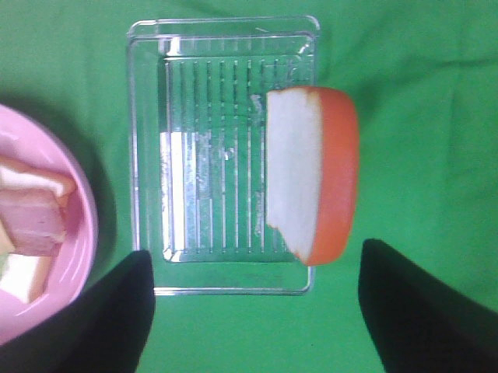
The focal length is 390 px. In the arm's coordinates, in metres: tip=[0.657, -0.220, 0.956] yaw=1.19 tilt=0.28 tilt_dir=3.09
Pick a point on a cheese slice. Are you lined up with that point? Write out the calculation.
Cheese slice: at (25, 275)
Spot straight below the gripper: (265, 187)
Error right in the image ≈ -0.195 m
Error up in the image ≈ -0.075 m
Image right, in the arm's axes = (cos(yaw), sin(yaw)) = (cos(1.19), sin(1.19)) = (0.372, 0.928)
Image up, in the arm's axes = (-sin(yaw), cos(yaw)) = (-0.928, 0.372)
Move = error right × image right + error up × image up = -0.195 × (0.372, 0.928) + (-0.075) × (-0.928, 0.372) = (-0.003, -0.209) m
New position = tip + move = (0.657, -0.220) + (-0.003, -0.209) = (0.654, -0.429) m
Distance to move = √((-0.003)² + (-0.209)²) = 0.209 m
Lined up (within 0.02 m)? 0.209 ≥ 0.02, so no
